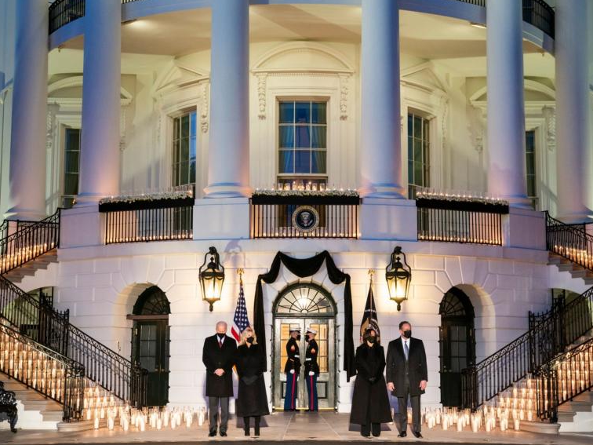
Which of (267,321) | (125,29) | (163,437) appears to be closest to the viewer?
(163,437)

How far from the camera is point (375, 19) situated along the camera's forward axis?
2766 cm

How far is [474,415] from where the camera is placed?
916 inches

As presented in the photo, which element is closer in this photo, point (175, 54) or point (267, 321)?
point (267, 321)

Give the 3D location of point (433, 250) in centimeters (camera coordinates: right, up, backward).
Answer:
(318, -66, -2646)

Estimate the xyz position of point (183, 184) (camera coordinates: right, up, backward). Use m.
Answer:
(-3.25, 1.09, -32.95)

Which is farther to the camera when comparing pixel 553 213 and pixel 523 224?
pixel 553 213

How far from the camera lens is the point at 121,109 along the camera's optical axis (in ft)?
115

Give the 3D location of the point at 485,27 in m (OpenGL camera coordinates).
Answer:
(5.03, 5.21, -30.37)

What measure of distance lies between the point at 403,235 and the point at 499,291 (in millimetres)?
2923

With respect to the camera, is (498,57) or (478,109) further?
(478,109)

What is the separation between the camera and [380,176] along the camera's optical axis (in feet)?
88.4

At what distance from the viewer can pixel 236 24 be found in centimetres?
2754

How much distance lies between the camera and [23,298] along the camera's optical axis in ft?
88.3

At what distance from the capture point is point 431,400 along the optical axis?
85.5ft

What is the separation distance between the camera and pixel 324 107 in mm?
32193

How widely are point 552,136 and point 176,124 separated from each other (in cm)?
1162

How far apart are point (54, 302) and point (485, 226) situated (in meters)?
10.9

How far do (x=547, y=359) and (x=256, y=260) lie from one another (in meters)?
6.79

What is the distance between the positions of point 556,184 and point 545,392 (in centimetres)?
1269

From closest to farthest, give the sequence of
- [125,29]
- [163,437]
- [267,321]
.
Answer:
[163,437]
[267,321]
[125,29]

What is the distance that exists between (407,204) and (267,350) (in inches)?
187

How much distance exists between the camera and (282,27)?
1210 inches
